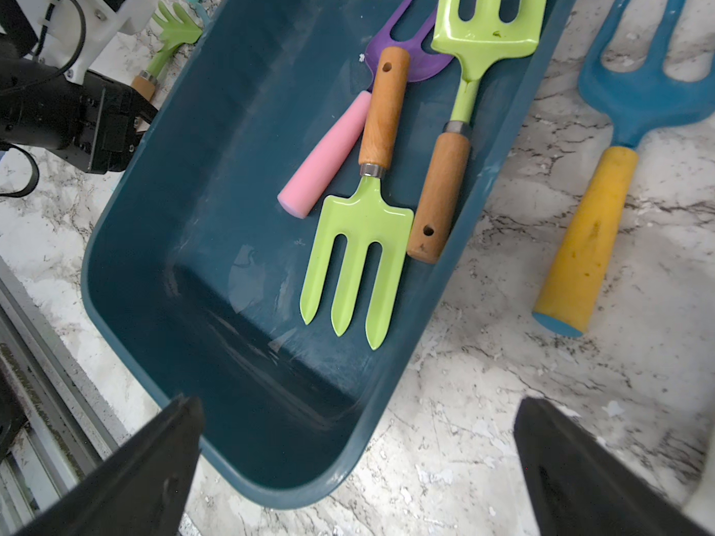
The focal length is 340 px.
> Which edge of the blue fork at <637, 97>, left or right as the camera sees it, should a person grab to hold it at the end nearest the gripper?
left
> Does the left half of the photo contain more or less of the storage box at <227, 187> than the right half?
more
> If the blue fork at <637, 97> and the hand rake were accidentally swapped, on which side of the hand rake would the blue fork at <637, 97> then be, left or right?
left
